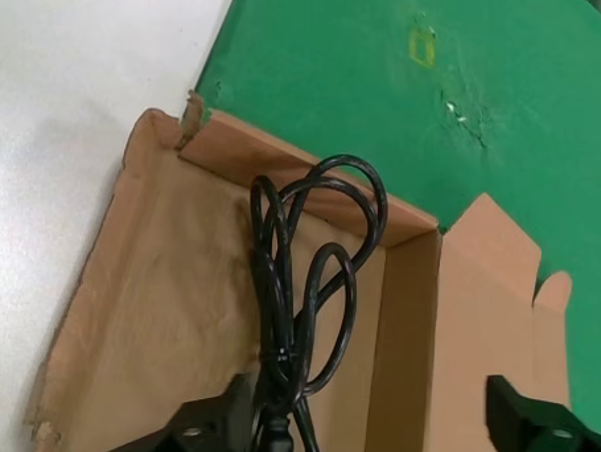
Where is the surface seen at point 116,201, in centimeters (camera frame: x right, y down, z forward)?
(-8.7, -1.2, 25.1)

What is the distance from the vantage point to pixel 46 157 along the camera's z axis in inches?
11.35

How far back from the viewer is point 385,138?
42.0 cm

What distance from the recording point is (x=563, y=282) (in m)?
0.477

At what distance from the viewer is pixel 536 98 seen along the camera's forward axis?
56.4 cm

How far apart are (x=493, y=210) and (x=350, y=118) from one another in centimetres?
13.2

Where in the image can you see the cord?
(303, 270)

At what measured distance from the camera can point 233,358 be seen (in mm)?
307

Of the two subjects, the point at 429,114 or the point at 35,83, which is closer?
the point at 35,83

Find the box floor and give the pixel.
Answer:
[145, 309]

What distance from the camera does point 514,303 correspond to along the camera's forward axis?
0.433 meters

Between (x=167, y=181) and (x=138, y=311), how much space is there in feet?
0.250

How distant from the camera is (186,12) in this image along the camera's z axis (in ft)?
1.173

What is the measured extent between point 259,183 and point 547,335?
12.62 inches

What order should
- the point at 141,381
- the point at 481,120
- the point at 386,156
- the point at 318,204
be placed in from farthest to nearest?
the point at 481,120
the point at 386,156
the point at 318,204
the point at 141,381

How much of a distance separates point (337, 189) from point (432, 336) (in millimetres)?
113

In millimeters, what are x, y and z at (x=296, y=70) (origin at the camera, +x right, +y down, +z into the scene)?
(-3, -118, 389)

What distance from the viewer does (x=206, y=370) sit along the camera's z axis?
297mm

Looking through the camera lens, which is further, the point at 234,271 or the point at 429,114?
the point at 429,114
